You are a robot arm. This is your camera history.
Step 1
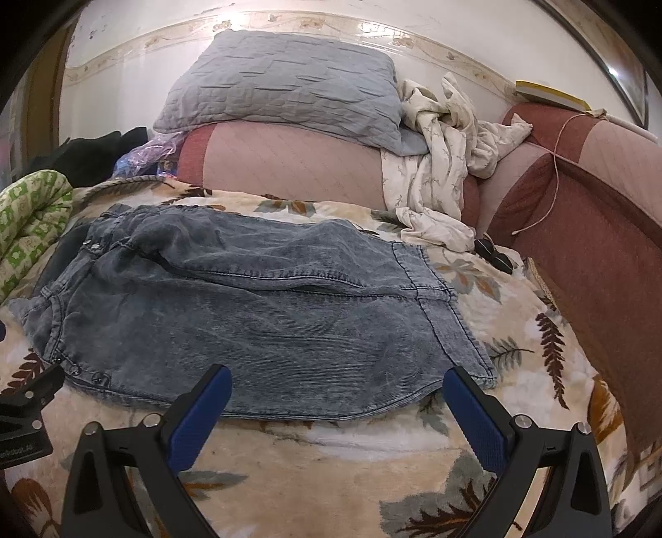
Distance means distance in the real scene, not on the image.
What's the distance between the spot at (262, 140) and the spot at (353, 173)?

~0.225 m

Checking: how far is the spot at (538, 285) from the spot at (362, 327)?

~0.480 m

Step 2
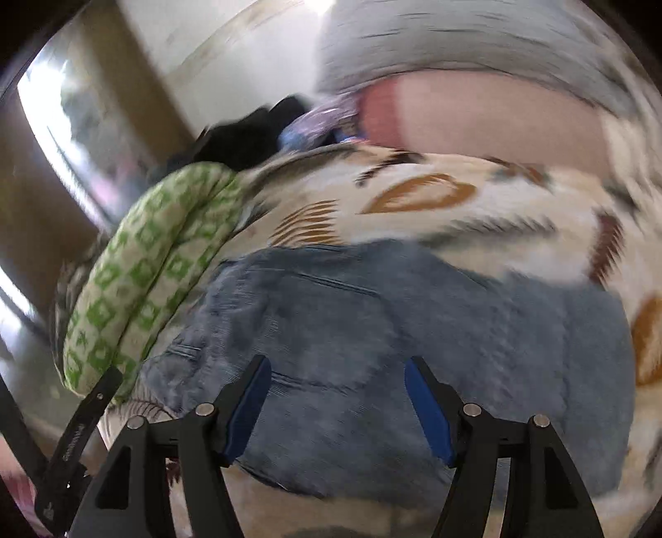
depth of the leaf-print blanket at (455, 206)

~0.308 m

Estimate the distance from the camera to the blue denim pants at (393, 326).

~0.213 m

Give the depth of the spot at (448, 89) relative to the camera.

~0.311 m

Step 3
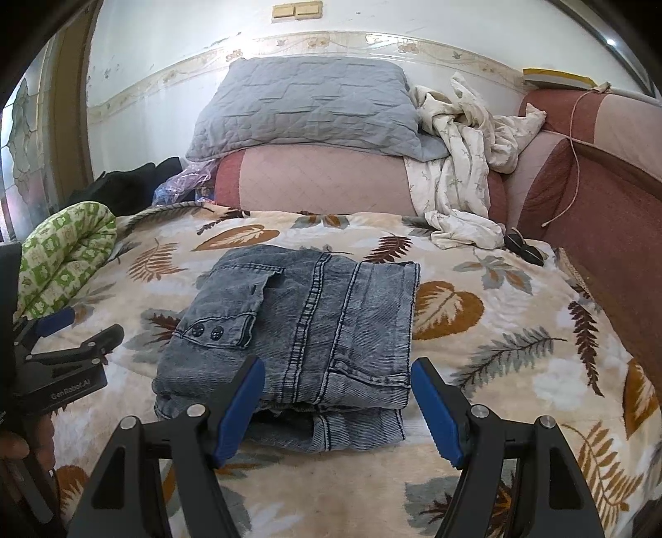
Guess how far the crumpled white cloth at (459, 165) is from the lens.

~0.488 m

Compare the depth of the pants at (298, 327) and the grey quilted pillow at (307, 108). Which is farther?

the grey quilted pillow

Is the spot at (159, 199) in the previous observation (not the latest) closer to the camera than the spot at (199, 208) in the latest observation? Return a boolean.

true

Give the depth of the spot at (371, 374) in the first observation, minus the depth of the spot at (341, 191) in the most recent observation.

-0.336 m

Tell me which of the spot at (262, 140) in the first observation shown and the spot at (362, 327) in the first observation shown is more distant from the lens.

the spot at (262, 140) in the first observation shown

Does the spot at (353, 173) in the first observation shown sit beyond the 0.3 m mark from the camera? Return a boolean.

true

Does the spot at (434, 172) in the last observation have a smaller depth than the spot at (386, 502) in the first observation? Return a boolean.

false

